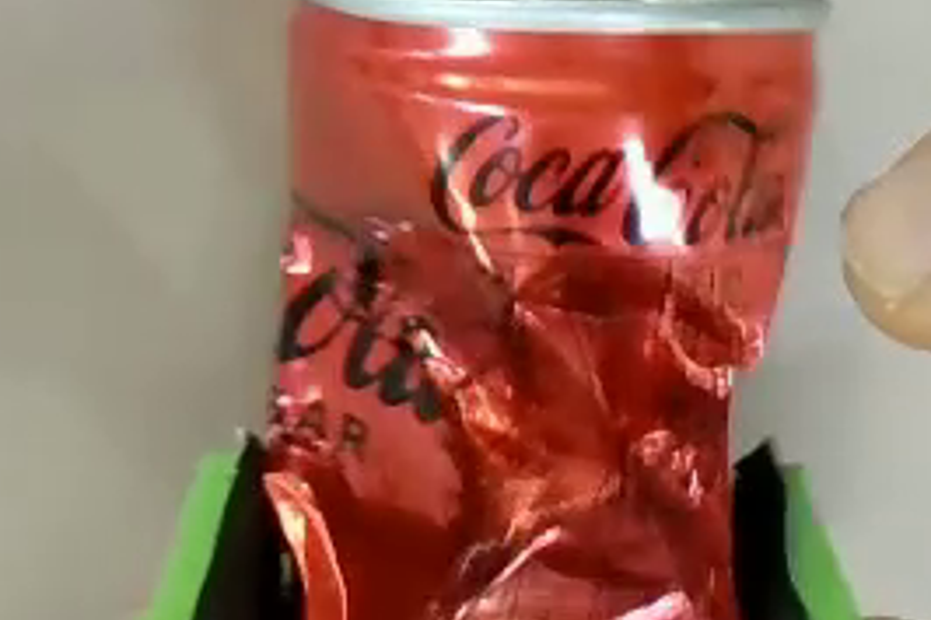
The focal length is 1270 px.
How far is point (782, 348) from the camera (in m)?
0.159
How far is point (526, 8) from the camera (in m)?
0.105
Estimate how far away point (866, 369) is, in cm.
16.1
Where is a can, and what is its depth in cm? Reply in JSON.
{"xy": [547, 127], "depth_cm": 10.7}
